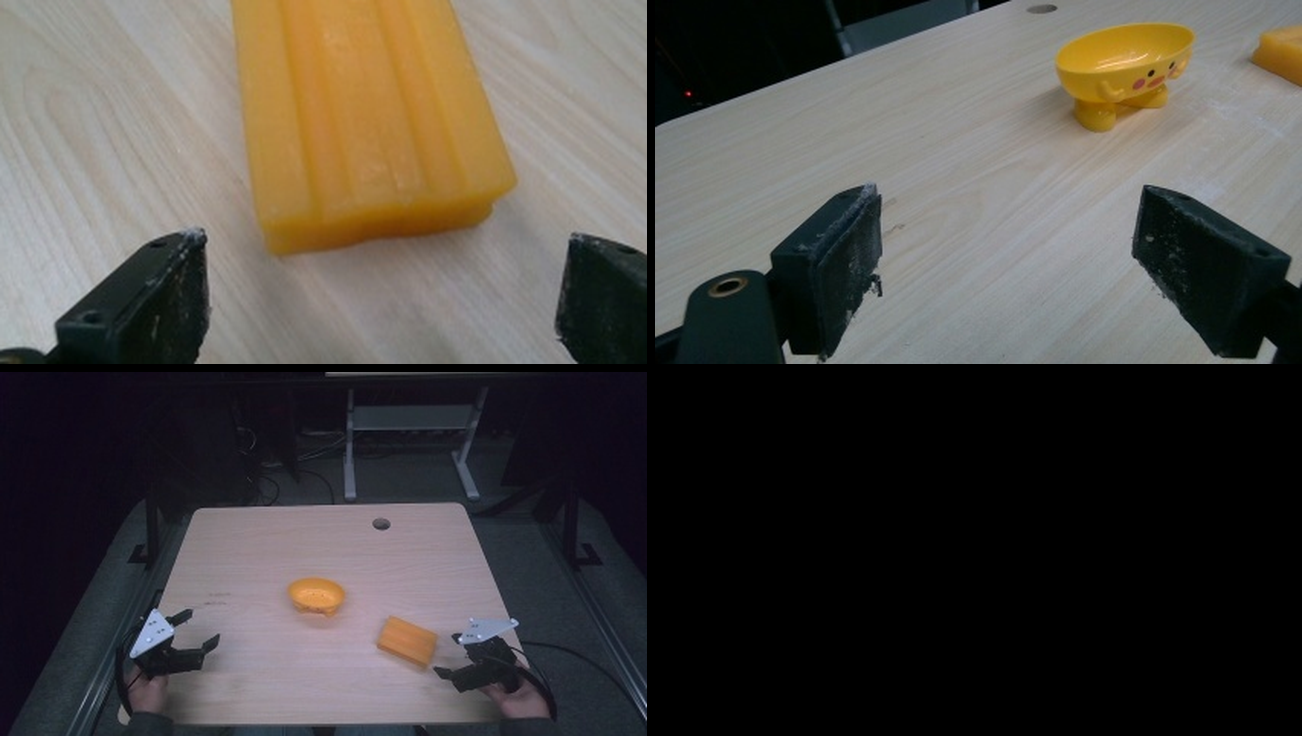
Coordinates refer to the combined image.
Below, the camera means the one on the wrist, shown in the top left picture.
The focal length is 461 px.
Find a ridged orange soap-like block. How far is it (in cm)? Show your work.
Pixel: (366, 102)
Edge pixels: (244, 113), (481, 81)
Span in the image = sqrt((481 - 244)**2 + (113 - 81)**2) = 239 px
Actual span ~ 7.1 cm
Distance from the camera = focal length * actual span / span in the image = 461 * 7.1 / 239 = 13.7 cm
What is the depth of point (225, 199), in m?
0.15
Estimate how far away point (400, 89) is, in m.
0.14
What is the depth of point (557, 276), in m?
0.15
